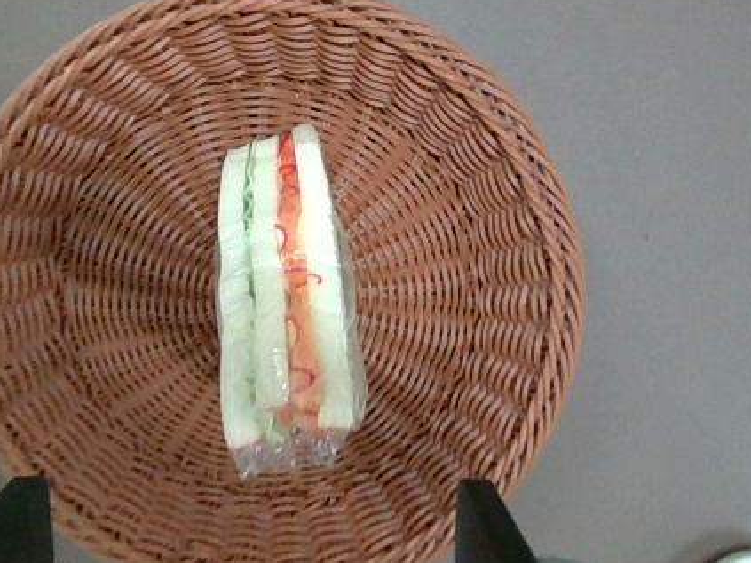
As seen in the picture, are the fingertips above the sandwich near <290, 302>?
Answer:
No
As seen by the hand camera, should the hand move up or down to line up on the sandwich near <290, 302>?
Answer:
Up
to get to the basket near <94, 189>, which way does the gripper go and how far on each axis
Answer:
Left: 0.096 meters, up: 0.061 meters, forward: 0.198 meters
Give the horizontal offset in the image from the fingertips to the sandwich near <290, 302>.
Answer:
Right: 0.005 meters
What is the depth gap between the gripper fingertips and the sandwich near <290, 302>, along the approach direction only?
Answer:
0.105 meters
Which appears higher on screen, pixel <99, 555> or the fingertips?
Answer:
The fingertips
